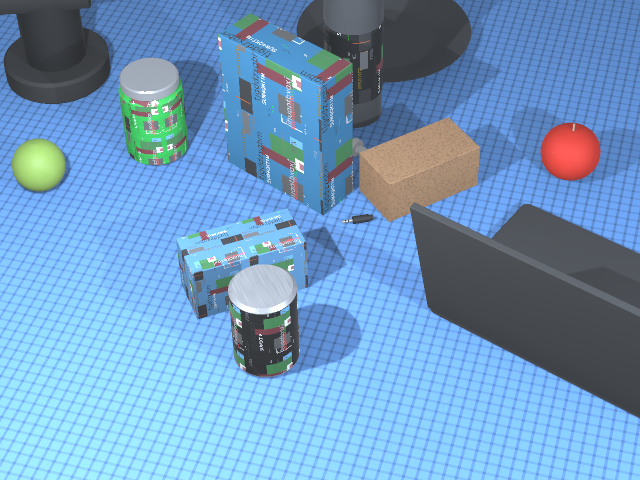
The ball at (38, 164) and pixel (202, 267) are 1.0 feet apart.
From where the picture was taken, the can at (264, 320) is about 4.9 feet away.
Along the camera's viewing axis, the box at (238, 253) is 5.2 feet out.
